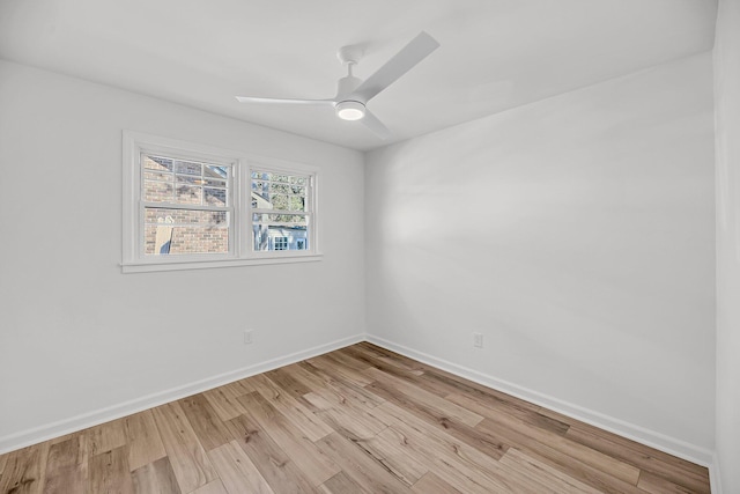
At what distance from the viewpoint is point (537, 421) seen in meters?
2.30

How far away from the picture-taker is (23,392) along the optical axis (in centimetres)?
201

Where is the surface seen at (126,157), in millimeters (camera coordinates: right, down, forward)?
(-1843, -674, 2357)

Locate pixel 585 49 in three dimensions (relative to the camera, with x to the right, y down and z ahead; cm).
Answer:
(127, -117, 184)

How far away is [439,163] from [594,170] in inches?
53.9

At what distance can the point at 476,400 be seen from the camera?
8.52 ft

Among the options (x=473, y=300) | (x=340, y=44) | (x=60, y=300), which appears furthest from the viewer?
(x=473, y=300)

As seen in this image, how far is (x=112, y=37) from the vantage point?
174 centimetres

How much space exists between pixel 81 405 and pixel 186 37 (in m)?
2.55

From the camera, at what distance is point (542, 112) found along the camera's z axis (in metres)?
2.49

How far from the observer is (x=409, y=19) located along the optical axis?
158 centimetres

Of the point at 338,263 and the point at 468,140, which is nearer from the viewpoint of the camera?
the point at 468,140

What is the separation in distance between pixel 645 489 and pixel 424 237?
239cm

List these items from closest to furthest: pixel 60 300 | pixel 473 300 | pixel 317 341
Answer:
pixel 60 300
pixel 473 300
pixel 317 341

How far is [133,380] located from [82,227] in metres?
1.20

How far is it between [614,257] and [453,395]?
164 centimetres

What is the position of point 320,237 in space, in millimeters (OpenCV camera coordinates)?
(-574, -108, 3639)

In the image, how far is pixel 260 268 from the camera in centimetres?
313

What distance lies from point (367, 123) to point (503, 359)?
229 centimetres

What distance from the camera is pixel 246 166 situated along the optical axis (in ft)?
9.83

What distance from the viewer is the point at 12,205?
1962mm

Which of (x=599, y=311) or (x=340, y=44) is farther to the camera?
(x=599, y=311)

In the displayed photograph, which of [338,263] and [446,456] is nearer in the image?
[446,456]
